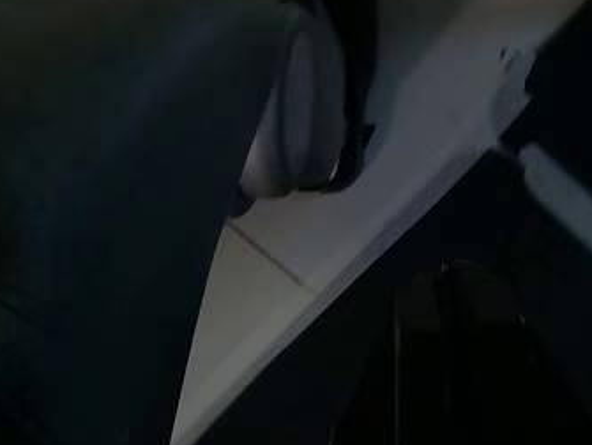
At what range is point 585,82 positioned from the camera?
561 mm

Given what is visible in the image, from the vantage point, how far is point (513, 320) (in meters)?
0.085

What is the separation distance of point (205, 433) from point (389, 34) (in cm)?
36.8

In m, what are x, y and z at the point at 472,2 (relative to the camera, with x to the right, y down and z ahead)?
(0.143, -0.178, 0.555)

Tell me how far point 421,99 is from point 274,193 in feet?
0.869

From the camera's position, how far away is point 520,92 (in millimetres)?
576

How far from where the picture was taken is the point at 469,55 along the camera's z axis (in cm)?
57.2

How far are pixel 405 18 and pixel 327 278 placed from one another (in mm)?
234

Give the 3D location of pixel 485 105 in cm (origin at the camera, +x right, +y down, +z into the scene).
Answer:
(16.0, -9.9, 58.3)

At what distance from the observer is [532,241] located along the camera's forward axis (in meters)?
0.597

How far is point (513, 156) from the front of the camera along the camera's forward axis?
58.7cm

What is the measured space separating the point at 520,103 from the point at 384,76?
11.7cm

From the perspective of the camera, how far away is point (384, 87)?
591 mm

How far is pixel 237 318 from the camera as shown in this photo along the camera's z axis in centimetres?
66.5

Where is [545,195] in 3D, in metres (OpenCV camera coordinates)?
(0.213, -0.023, 0.588)

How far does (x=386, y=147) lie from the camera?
60.4 cm
